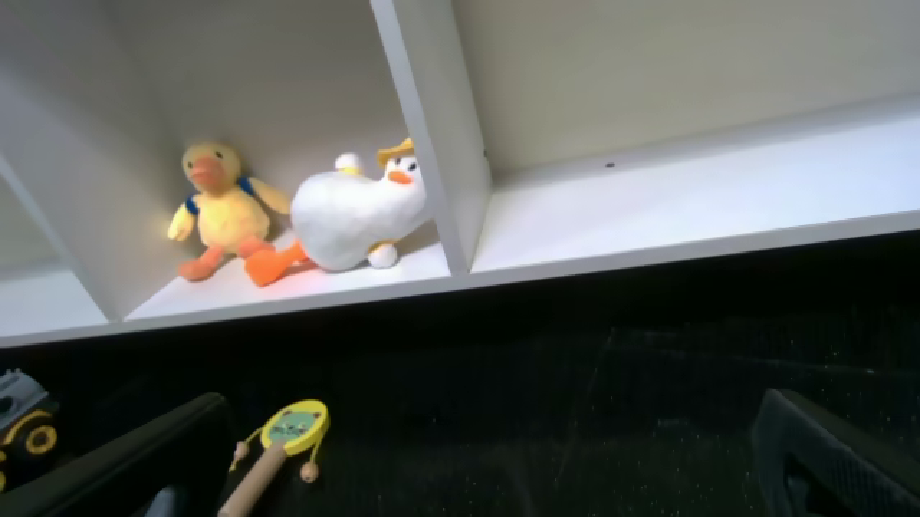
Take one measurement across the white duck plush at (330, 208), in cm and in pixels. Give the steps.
True size ~ 7.5 cm
Edges: (322, 174), (345, 269)
Size in the image = sqrt((345 - 322)**2 + (269 - 174)**2) = 98 px
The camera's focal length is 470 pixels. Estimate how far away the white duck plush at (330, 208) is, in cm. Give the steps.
Distance = focal length * true size / size in the image = 470 * 7.5 / 98 = 36.0 cm
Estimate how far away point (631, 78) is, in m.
0.425
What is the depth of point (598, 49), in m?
0.416
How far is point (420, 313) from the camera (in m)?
0.457
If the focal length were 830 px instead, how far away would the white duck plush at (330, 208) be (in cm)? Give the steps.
Distance = focal length * true size / size in the image = 830 * 7.5 / 98 = 63.5 cm
